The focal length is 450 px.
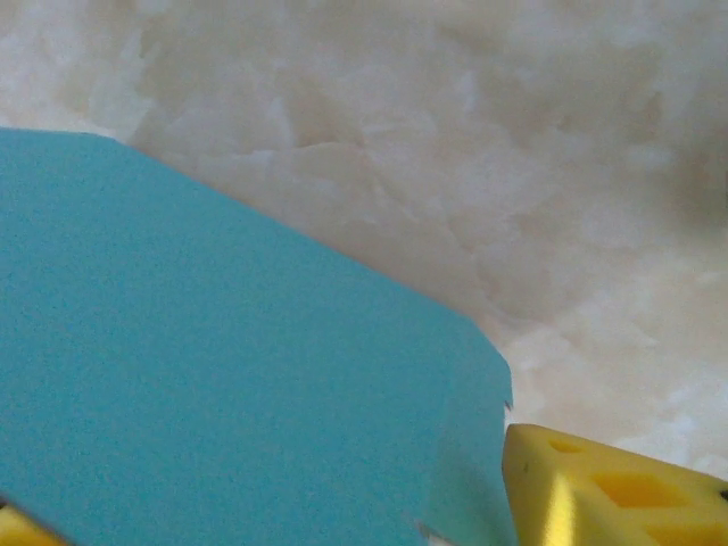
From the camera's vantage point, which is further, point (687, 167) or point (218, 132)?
point (218, 132)

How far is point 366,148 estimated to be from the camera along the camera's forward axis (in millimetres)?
203

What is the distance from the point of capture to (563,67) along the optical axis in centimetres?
18.7

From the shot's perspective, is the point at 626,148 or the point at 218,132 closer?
the point at 626,148

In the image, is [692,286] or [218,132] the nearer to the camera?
[692,286]

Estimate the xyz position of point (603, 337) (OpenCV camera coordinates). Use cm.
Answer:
(10.0, 2.5, 18.6)

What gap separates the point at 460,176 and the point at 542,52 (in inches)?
2.43

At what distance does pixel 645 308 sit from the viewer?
0.601 feet

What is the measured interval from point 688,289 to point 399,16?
0.169 metres

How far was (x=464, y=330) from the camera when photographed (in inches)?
7.31

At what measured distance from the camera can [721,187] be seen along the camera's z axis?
6.98 inches

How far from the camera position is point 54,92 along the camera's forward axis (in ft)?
0.758

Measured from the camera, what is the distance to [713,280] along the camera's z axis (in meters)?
0.179

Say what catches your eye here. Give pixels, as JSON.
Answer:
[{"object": "box", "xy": [228, 375]}]

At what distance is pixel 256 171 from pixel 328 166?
0.115ft

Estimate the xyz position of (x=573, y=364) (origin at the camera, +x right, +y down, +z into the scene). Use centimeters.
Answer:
(8.9, 3.7, 18.9)

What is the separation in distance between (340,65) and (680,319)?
0.182 m

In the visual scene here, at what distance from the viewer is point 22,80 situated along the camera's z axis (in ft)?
0.769
